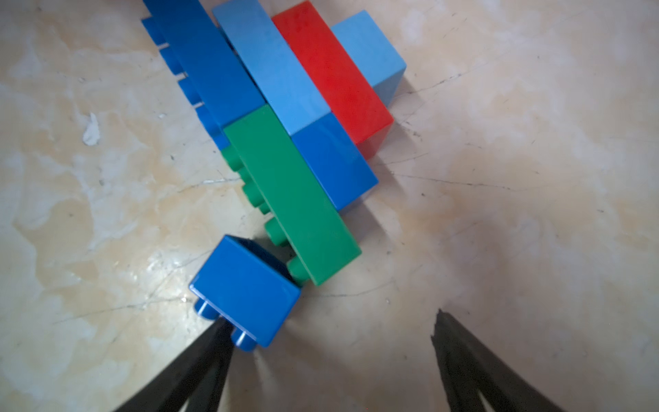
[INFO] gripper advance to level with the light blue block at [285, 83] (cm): 4.1
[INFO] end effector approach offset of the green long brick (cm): 1.5
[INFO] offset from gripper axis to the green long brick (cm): left 1.9, up 5.4
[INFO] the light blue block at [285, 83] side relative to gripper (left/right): left
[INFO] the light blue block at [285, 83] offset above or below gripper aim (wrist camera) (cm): up 8.6
